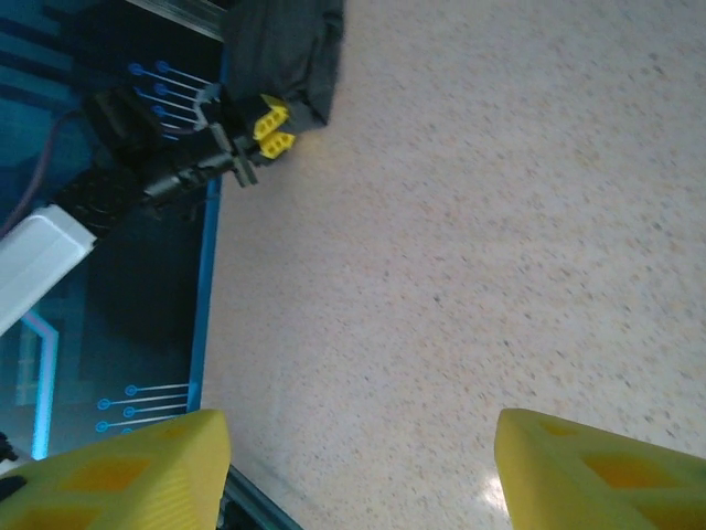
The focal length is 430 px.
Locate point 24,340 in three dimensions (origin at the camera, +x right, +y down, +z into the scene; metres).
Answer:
(-0.478, 0.103, 0.619)

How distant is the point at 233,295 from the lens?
647 millimetres

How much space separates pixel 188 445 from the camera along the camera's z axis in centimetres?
7.4

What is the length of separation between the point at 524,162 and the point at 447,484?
0.26 meters

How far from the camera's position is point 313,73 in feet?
1.57

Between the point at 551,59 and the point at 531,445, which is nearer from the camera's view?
the point at 531,445

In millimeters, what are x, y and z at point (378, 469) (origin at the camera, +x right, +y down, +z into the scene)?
(23, 188, 404)

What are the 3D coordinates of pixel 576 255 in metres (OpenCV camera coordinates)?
(0.148, -0.009, 0.287)

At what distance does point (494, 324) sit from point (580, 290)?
6.7cm

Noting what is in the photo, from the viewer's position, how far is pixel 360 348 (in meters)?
0.43

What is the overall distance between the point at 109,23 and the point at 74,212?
0.41 m

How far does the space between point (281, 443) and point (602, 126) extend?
18.39 inches

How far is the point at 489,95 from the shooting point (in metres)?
0.35

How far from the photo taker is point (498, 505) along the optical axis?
314 mm

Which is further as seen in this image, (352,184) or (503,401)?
(352,184)

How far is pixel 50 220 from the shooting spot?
0.40 m

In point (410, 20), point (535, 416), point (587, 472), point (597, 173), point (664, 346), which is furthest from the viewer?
point (410, 20)

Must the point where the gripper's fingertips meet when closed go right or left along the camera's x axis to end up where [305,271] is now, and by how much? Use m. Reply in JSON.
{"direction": "left", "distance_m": 0.060}

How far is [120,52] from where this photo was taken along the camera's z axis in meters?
0.66

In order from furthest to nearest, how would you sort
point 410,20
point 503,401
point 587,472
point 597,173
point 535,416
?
point 410,20, point 503,401, point 597,173, point 535,416, point 587,472

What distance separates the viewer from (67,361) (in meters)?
0.66

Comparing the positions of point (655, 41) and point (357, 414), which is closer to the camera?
point (655, 41)

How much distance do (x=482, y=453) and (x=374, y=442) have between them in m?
0.12

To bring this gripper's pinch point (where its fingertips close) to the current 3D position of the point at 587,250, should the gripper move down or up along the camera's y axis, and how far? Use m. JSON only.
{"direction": "up", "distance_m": 0.047}

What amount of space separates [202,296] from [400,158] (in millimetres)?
480

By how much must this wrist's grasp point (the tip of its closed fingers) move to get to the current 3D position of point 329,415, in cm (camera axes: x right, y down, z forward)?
(-2.9, 12.2, 37.0)

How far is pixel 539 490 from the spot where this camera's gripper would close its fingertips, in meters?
0.04
